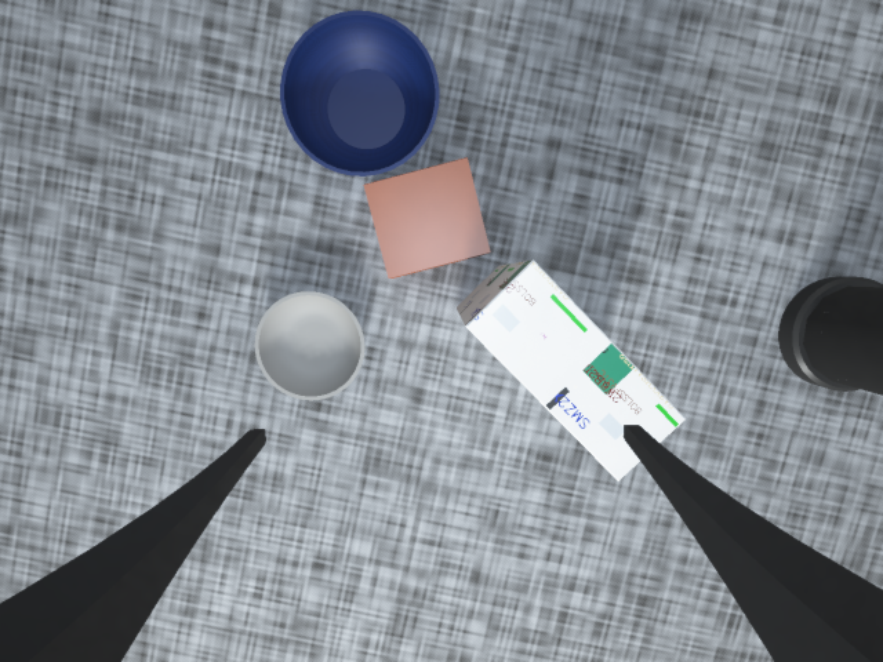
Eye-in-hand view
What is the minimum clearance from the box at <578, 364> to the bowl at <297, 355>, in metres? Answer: 0.07 m
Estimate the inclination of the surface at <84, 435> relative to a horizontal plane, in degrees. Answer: 0 deg
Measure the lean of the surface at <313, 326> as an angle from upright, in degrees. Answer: 90 deg
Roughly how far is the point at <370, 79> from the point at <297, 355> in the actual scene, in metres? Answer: 0.22 m
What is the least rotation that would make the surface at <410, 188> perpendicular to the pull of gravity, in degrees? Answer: 0 deg
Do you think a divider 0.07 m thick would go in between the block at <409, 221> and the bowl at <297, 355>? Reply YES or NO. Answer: NO
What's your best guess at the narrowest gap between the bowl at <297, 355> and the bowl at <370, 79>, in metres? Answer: 0.09 m
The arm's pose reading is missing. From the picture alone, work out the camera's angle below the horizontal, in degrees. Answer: 84 deg
